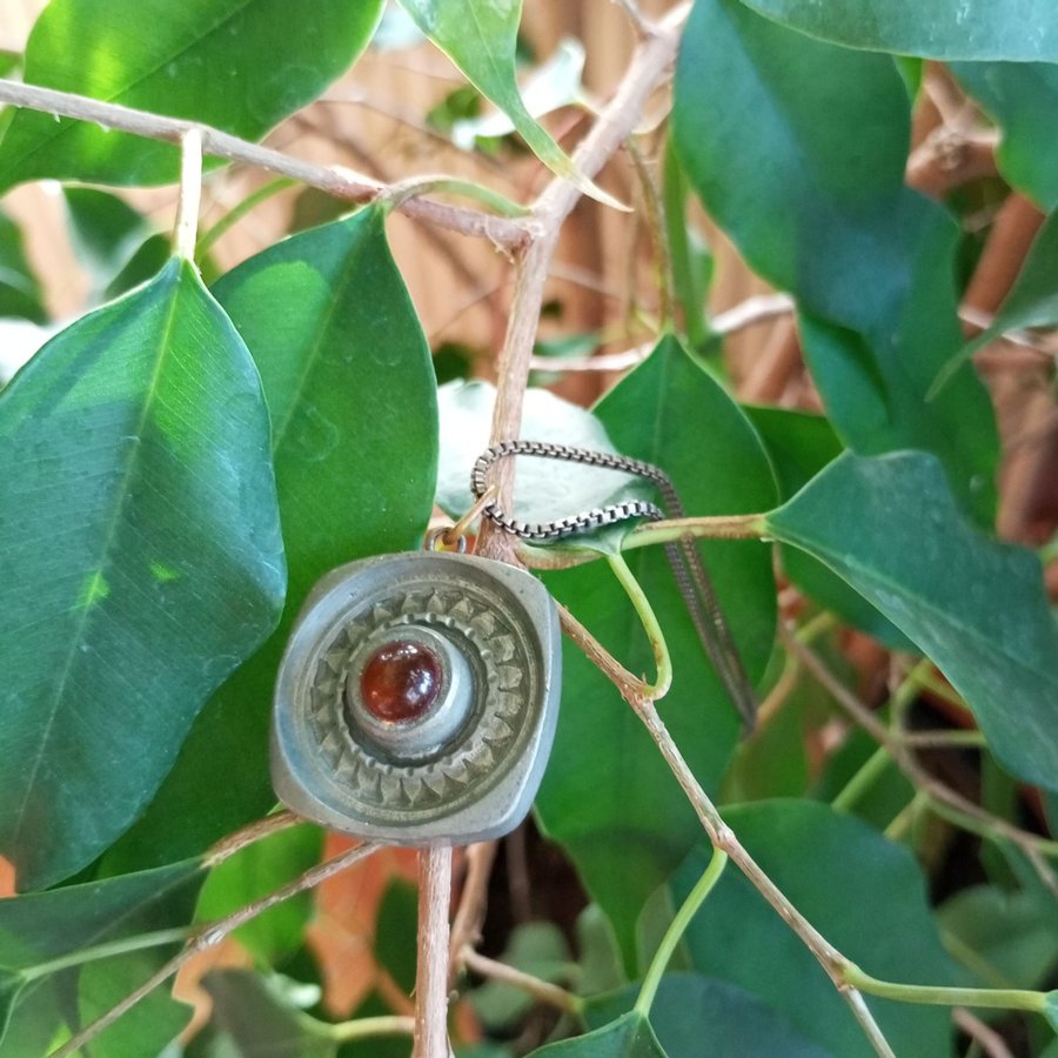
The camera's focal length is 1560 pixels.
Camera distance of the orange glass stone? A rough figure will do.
About 14 cm

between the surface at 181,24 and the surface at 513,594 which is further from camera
The surface at 181,24

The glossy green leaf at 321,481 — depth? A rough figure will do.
About 16 cm

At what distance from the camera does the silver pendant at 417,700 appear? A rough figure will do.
About 14 cm

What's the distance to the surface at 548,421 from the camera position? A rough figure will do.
About 18 cm

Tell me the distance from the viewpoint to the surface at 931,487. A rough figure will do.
About 17 cm

